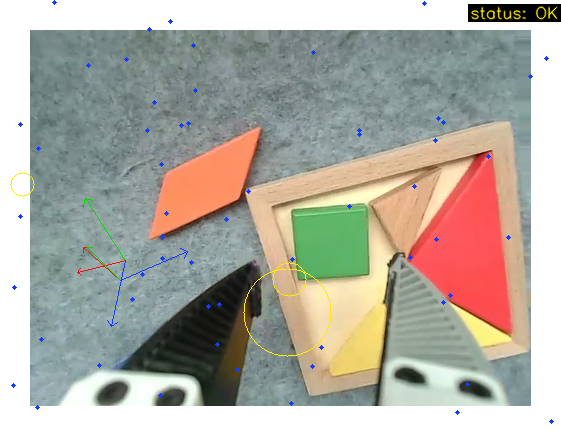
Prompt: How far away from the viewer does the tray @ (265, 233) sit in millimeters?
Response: 170 mm

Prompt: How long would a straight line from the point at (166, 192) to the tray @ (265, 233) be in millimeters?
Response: 50 mm

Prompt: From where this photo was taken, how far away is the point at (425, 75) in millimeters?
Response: 157 mm

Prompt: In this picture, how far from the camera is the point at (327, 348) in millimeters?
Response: 193 mm

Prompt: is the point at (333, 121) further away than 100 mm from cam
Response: yes

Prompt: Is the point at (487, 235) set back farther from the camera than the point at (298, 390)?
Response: no

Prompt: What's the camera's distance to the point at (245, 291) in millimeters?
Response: 115 mm

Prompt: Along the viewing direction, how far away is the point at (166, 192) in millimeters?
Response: 165 mm

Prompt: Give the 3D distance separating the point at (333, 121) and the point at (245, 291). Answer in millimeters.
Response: 91 mm

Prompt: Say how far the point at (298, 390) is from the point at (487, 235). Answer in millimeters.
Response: 132 mm

